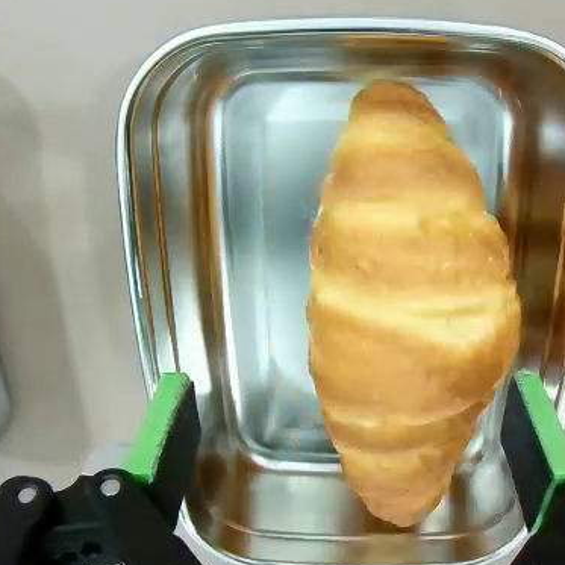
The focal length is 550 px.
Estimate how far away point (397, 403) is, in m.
0.14
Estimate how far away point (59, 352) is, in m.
0.21
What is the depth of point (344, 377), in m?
0.14
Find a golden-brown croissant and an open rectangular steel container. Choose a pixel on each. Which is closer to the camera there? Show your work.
Golden-brown croissant: pixel (409, 306), depth ≈ 13.3 cm
Open rectangular steel container: pixel (174, 312), depth ≈ 16.1 cm
Comparison: 13.3 < 16.1
Closer: golden-brown croissant
